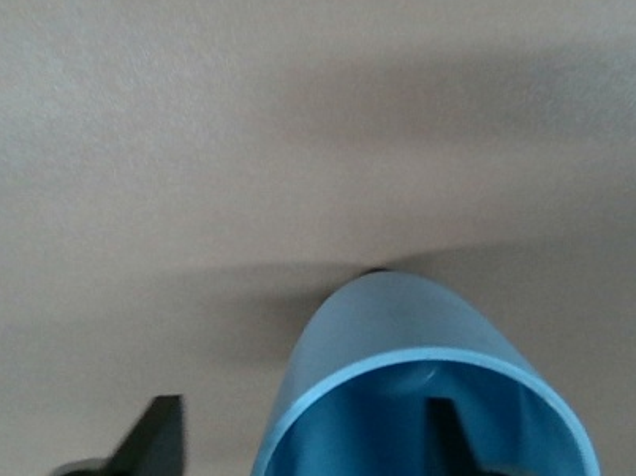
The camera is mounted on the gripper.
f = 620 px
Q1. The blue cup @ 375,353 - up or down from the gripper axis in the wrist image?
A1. Camera frame says up.

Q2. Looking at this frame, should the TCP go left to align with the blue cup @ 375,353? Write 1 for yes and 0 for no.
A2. 0

